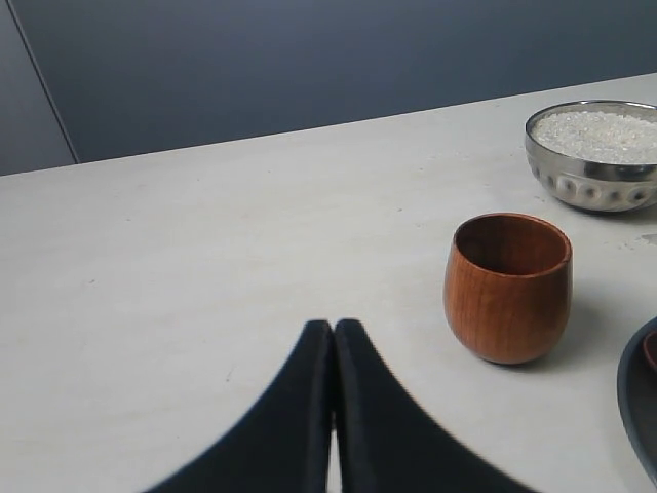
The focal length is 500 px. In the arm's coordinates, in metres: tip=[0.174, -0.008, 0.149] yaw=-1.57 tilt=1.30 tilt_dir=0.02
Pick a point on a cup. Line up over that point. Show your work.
Cup: pixel (507, 292)
Where the gripper would land: below the image
Error right in the image ≈ 0.092 m
Error up in the image ≈ 0.128 m
Image right, in the arm's axes = (cos(yaw), sin(yaw)) = (cos(-1.57), sin(-1.57)) = (0.001, -1.000)
Image up, in the arm's axes = (-sin(yaw), cos(yaw)) = (1.000, 0.001)
Move = error right · image right + error up · image up = 0.092 · (0.001, -1.000) + 0.128 · (1.000, 0.001) = (0.128, -0.092) m
Goal = tip + move = (0.174, -0.008) + (0.128, -0.092) = (0.302, -0.100) m
Length of the move = √(0.128² + (-0.092)²) = 0.158 m
Lined up already (within 0.02 m)? 0.158 ≥ 0.02, so no
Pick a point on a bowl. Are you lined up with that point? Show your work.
Bowl: pixel (591, 185)
Where the gripper would land: below the image
Error right in the image ≈ 0.202 m
Error up in the image ≈ 0.272 m
Image right, in the arm's axes = (cos(yaw), sin(yaw)) = (cos(-1.57), sin(-1.57)) = (0.001, -1.000)
Image up, in the arm's axes = (-sin(yaw), cos(yaw)) = (1.000, 0.001)
Move = error right · image right + error up · image up = 0.202 · (0.001, -1.000) + 0.272 · (1.000, 0.001) = (0.272, -0.202) m
Goal = tip + move = (0.174, -0.008) + (0.272, -0.202) = (0.446, -0.210) m
Length of the move = √(0.272² + (-0.202)²) = 0.339 m
Lined up (within 0.02 m)? 0.339 ≥ 0.02, so no
